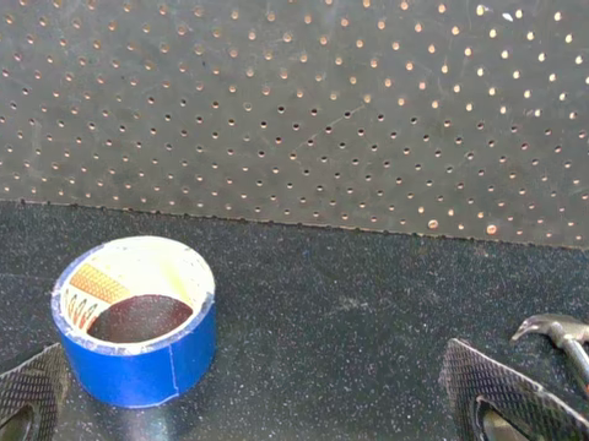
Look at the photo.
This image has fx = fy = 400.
Bucketing x into two bins where bin 0 is the right half, which does the blue tape roll at (133,375) fall in, column 0 or column 1?
=> column 1
Should a centred tool travel towards or away from the right side of the frame to grab the hammer at (569,332)?
=> towards
Is the blue tape roll at (133,375)'s center x pixel coordinate less than the hammer at (569,332)'s?
=> yes
Suppose two grippers wait at opposite side edges of the image. Which one, right or left, has the longer reach to the pegboard at (406,116)?
=> left
